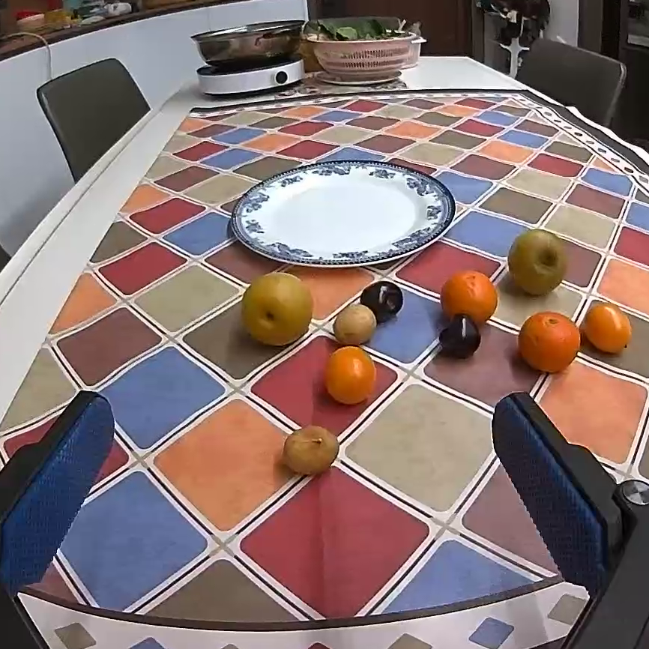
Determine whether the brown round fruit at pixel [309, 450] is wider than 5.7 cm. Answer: no
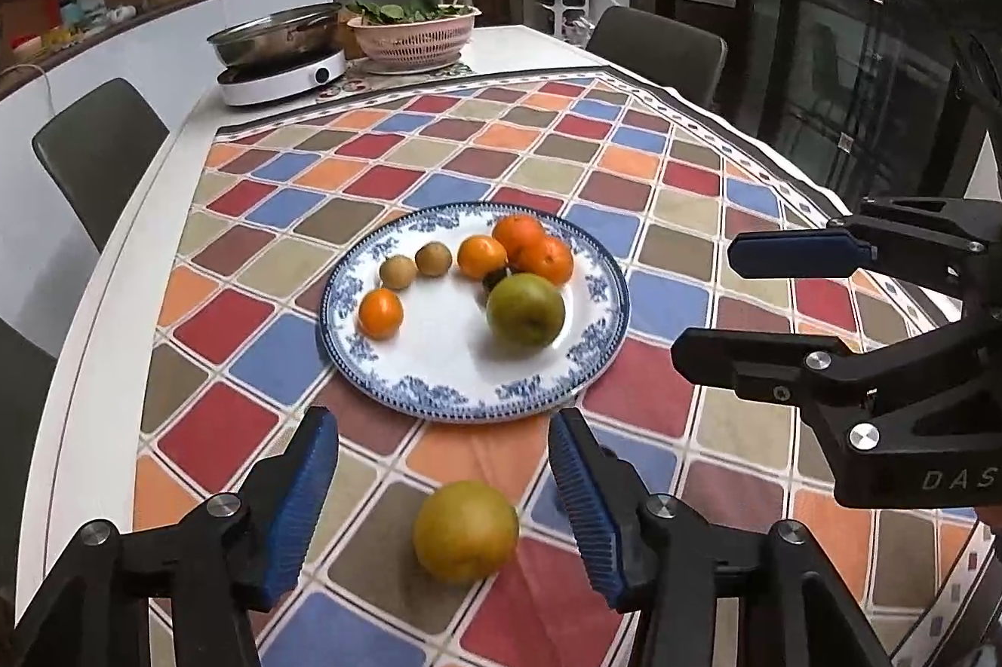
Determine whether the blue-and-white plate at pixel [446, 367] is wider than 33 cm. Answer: no
